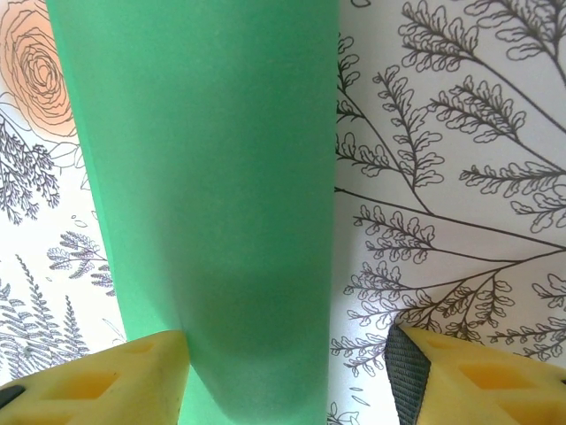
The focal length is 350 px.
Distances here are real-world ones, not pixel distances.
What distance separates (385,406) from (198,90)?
0.328 ft

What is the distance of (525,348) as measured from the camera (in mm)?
81

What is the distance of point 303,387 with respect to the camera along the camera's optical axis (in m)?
0.094

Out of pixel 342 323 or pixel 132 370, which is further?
pixel 342 323

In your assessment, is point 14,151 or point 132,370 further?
point 14,151

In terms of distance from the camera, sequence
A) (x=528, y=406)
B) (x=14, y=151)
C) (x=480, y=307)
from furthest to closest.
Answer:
1. (x=14, y=151)
2. (x=480, y=307)
3. (x=528, y=406)

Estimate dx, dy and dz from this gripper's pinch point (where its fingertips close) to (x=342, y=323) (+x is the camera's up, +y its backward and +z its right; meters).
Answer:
(0.004, -0.004, 0.015)

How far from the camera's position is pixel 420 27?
66 mm

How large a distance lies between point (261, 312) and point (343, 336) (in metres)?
0.031

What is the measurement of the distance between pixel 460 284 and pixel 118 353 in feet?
0.260

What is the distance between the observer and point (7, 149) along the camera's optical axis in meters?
0.122

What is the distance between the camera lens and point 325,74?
69 mm

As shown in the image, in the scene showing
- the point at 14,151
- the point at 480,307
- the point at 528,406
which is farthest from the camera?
the point at 14,151

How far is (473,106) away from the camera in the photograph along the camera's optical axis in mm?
67

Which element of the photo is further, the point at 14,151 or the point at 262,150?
the point at 14,151

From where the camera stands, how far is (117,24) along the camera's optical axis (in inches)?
2.75

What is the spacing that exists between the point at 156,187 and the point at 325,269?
0.147ft

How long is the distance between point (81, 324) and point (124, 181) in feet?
0.296

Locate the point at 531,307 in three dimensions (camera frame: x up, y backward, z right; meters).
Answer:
(-0.021, -0.077, 0.055)

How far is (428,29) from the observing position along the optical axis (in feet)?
0.215

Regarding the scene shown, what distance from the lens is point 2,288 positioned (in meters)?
0.158

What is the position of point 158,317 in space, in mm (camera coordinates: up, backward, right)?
(-31, -101, -37)

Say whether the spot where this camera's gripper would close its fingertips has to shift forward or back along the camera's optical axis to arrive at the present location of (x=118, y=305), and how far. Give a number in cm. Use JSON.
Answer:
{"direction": "forward", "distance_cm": 3.2}

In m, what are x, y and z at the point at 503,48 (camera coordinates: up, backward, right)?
(0.030, -0.063, 0.040)

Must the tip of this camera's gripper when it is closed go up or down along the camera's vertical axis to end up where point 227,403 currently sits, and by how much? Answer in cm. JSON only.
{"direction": "down", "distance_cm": 1.8}

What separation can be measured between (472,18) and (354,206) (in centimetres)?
4.4

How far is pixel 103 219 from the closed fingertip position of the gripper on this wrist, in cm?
7.3
